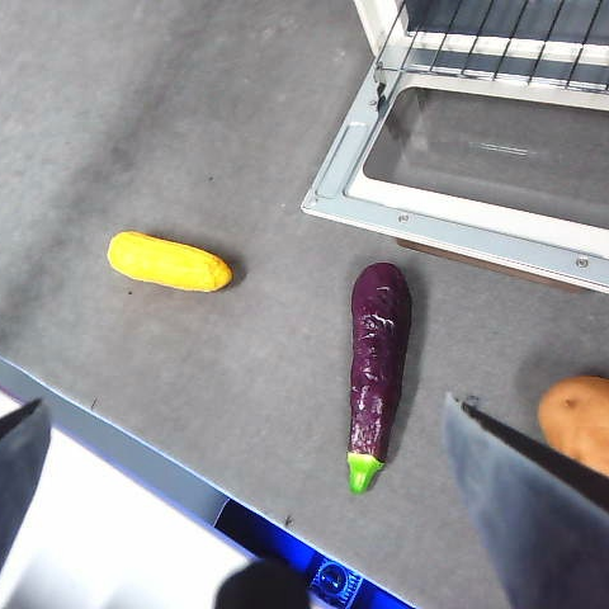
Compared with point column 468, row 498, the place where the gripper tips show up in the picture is higher.
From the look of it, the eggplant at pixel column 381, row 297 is 419 mm from the camera.
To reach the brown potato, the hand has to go right.
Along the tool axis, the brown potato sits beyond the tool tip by 164 mm.
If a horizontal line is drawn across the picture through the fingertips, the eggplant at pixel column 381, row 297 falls above it.
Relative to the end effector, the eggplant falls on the right.
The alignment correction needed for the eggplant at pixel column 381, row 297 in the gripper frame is 93 mm to the right and 76 mm down.
